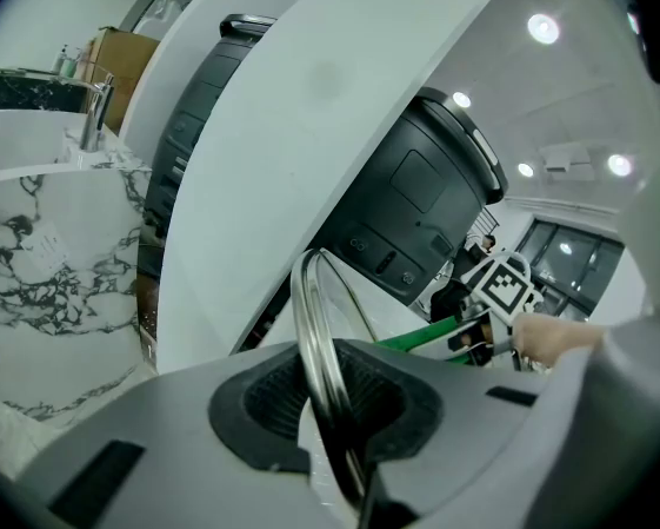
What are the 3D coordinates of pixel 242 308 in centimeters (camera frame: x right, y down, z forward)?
(-13.9, 7.2, 26.4)

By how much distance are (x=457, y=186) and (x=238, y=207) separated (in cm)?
59.5

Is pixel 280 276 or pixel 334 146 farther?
pixel 280 276

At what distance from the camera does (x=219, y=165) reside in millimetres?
191

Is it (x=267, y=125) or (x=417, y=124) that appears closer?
(x=267, y=125)

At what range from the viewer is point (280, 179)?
0.193 meters

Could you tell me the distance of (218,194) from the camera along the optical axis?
0.206 meters

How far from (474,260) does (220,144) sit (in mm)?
1843

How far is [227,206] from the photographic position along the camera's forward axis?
0.210 m

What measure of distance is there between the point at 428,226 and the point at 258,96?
0.540 meters

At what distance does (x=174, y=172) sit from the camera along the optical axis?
0.453 m

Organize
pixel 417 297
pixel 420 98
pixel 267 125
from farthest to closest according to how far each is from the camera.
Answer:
pixel 417 297 > pixel 420 98 > pixel 267 125

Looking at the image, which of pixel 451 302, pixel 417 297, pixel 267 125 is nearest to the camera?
pixel 267 125

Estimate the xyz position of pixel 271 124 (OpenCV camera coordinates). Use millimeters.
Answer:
(-69, -169, 169)

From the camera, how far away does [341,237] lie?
1.661 feet

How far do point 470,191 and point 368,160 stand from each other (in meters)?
0.355

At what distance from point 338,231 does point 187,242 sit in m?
0.373

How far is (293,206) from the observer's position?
7.99 inches

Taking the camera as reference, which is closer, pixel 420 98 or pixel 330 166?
pixel 330 166

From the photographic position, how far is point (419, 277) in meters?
0.598

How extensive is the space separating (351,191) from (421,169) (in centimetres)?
21.3

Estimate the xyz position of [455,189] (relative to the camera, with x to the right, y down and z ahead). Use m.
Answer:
(0.392, -0.224, 0.460)

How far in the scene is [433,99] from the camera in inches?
12.28
